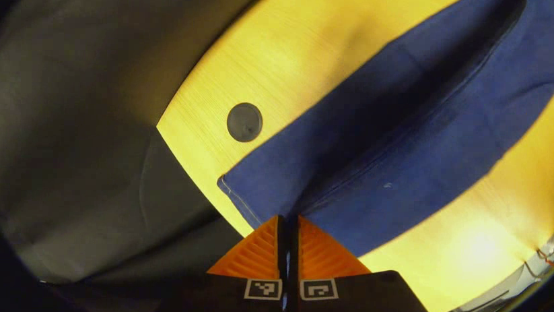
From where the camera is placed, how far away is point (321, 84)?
20.6 cm

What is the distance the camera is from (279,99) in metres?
0.23

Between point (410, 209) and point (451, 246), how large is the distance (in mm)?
102

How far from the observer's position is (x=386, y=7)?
0.16m

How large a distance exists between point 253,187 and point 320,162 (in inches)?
3.45

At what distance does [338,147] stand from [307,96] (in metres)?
0.07

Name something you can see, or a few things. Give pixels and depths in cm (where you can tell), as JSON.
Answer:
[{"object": "yellow wooden table", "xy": [291, 36], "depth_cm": 20.6}, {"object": "blue jeans", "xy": [411, 143]}]

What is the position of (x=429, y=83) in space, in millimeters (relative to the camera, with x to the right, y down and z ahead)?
(152, -79, 164)

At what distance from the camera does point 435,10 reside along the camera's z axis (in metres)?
0.14

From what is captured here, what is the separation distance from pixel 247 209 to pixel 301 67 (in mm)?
202

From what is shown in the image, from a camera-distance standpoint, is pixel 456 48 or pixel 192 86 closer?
pixel 456 48

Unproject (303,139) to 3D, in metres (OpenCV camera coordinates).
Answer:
(0.028, -0.020, 0.221)

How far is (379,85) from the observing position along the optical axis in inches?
7.23

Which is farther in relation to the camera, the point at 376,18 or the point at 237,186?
the point at 237,186

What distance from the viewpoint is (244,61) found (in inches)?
9.10

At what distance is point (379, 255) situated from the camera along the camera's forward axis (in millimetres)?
215

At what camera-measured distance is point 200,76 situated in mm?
257

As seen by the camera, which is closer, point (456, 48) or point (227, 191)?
point (456, 48)
